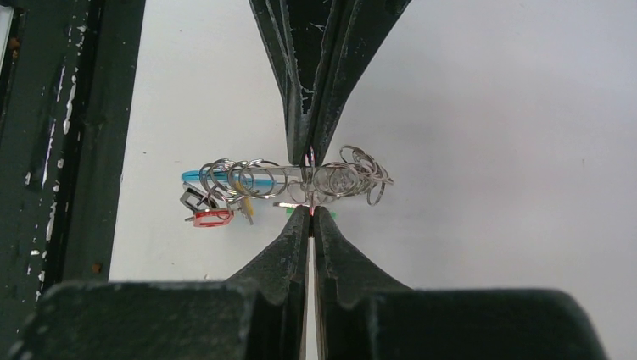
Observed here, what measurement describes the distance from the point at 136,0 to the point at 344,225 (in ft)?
0.902

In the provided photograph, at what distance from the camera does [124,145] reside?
0.293m

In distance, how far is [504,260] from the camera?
394 millimetres

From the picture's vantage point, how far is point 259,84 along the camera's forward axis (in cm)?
33.5

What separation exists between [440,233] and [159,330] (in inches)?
14.58

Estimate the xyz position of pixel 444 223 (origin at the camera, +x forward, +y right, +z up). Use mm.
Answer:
(377, 130, -44)

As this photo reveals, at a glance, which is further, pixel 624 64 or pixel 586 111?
pixel 624 64

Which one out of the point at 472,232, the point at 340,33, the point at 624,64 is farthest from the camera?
the point at 624,64

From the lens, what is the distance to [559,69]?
48.1 cm

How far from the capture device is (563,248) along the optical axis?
0.426 m

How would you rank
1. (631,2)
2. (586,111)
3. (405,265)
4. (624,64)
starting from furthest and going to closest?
(631,2)
(624,64)
(586,111)
(405,265)

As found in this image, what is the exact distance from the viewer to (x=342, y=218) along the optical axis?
34.0 centimetres

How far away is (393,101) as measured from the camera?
1.254 feet

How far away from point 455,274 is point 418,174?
0.352ft

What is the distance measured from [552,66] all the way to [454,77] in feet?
0.556

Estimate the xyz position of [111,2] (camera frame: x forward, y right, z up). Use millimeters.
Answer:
(310, -181, 155)

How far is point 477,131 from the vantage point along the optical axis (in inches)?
16.30

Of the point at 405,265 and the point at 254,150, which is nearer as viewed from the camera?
the point at 254,150

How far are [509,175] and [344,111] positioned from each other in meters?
0.211

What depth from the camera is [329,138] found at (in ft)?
0.486

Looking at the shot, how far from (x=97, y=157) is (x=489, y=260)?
1.262 ft

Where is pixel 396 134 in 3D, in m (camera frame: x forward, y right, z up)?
(0.376, 0.080, 0.047)

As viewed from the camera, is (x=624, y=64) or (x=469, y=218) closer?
(x=469, y=218)
